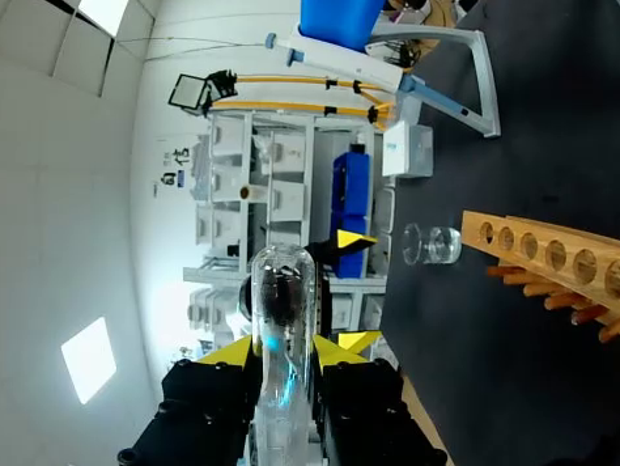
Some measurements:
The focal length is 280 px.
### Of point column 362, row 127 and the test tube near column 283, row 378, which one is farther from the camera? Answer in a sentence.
Between the test tube near column 283, row 378 and point column 362, row 127, the one lying at greater depth is point column 362, row 127.

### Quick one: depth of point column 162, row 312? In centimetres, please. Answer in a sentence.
From where the picture was taken, point column 162, row 312 is about 243.4 cm away.

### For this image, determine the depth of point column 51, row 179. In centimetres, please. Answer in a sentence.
Point column 51, row 179 has a depth from the camera of 121.2 cm.

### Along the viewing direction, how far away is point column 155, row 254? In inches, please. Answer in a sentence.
From the lens, point column 155, row 254 is about 92.2 in away.

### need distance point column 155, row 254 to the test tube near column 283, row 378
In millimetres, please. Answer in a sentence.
distance from point column 155, row 254 to the test tube near column 283, row 378 is roughly 2686 mm

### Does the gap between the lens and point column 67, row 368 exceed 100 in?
No

